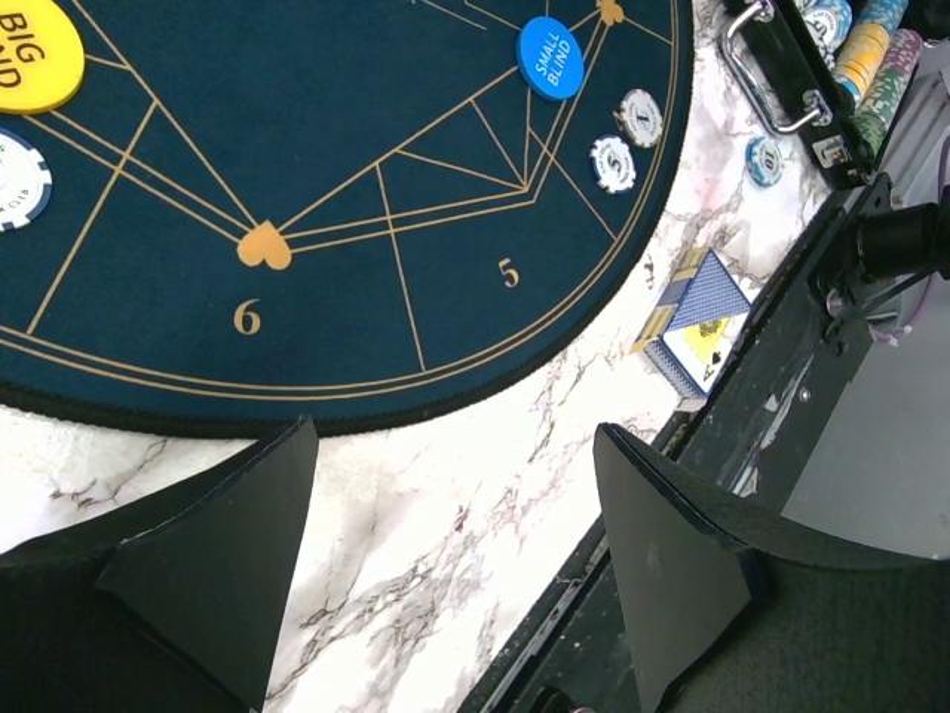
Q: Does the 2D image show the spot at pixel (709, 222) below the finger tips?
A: no
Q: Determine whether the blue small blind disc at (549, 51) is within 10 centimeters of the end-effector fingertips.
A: no
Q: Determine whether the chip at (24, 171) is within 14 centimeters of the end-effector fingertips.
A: no
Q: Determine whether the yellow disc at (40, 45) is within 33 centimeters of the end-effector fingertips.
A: yes
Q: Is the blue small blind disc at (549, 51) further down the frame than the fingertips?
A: no
